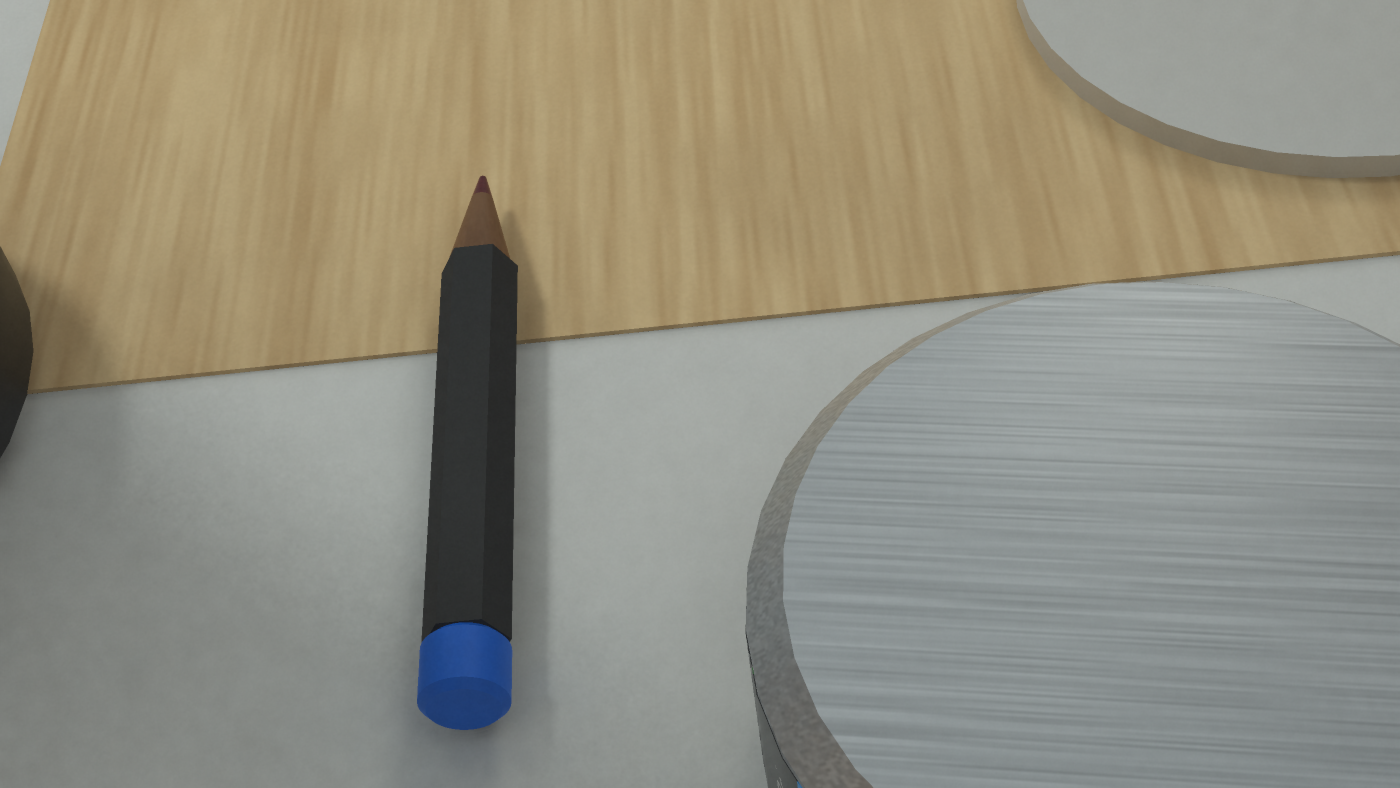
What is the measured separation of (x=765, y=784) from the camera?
0.684ft

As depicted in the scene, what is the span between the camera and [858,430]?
0.20m

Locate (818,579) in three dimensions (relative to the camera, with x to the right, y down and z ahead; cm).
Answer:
(1.2, 1.8, 18.4)

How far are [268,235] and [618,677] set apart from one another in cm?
9.7

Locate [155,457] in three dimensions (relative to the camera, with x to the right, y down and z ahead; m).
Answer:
(-0.074, 0.009, 0.250)

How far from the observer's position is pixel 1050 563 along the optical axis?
7.17 inches

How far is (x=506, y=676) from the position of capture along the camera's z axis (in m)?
0.21

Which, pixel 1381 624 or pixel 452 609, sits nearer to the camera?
pixel 1381 624

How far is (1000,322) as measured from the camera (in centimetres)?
20.4

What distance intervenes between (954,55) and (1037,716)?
0.469 feet

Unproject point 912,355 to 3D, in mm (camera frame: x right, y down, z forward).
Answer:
(23, -4, 202)

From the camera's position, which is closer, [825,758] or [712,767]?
[825,758]

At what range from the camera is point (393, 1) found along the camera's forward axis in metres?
0.31

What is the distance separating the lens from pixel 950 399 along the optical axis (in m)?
0.20

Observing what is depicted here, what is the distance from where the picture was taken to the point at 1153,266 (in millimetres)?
254

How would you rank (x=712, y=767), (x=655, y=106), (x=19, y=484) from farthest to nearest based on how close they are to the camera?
(x=655, y=106), (x=19, y=484), (x=712, y=767)

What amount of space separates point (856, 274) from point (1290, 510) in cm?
8.8

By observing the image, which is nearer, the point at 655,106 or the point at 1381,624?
the point at 1381,624

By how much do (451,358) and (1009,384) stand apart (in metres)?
0.08

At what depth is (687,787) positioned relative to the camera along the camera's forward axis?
20.9 cm

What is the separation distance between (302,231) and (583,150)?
4.4cm

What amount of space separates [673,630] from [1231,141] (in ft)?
0.36

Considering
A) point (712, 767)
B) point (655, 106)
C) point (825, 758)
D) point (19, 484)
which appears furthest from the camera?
point (655, 106)
